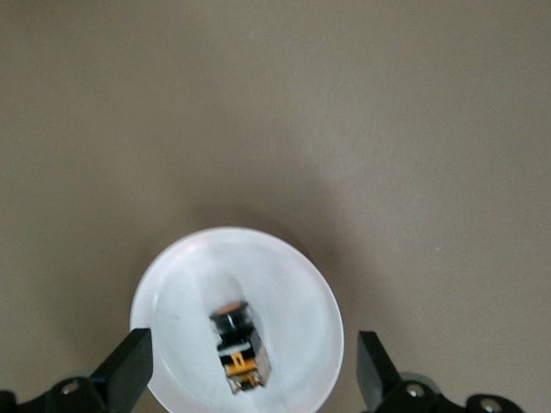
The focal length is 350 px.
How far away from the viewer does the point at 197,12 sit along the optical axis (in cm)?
30.8

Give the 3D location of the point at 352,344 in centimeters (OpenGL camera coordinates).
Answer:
(6.6, -12.0, -29.9)

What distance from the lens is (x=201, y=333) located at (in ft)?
1.021

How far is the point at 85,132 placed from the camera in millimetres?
325

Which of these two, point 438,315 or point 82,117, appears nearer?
point 438,315

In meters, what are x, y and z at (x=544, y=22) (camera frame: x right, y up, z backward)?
(0.210, 0.145, -0.272)

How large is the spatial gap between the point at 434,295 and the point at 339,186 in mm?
121

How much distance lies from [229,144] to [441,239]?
19.7cm

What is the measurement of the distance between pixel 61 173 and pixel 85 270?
0.095 meters

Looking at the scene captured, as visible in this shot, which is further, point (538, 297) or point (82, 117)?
point (82, 117)

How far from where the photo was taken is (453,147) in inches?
11.13

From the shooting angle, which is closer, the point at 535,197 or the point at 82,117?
the point at 535,197

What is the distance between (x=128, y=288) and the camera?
0.325 metres

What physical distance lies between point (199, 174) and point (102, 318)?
0.544 ft

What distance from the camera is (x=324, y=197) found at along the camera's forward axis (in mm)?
298

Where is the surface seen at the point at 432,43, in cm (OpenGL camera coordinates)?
(12.7, 13.3, -28.3)

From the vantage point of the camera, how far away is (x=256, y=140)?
0.304m

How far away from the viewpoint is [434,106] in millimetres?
284

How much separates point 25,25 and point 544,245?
0.494m

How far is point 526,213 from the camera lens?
0.277m

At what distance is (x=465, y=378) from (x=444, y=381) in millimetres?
17
